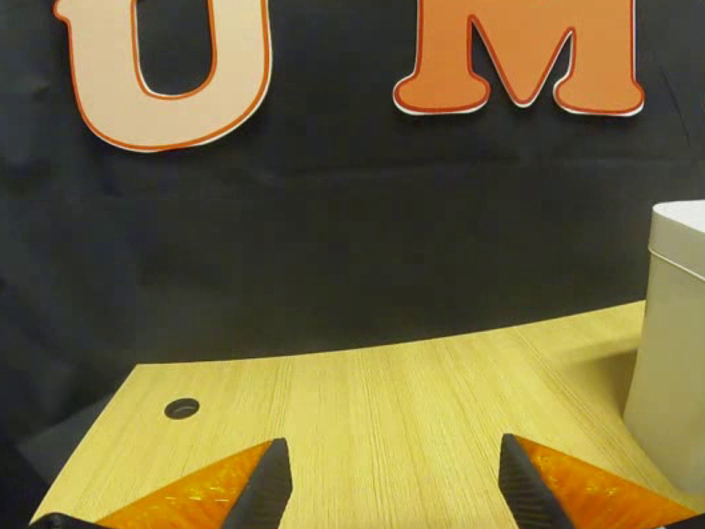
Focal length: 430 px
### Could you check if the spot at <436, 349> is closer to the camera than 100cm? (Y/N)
Y

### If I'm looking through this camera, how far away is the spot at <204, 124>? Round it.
44cm

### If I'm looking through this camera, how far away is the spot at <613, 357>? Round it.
56cm

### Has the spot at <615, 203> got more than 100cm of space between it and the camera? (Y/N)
N

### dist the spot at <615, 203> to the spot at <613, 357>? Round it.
27cm

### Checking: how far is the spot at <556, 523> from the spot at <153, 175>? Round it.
53cm

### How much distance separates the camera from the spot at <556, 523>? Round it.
8cm

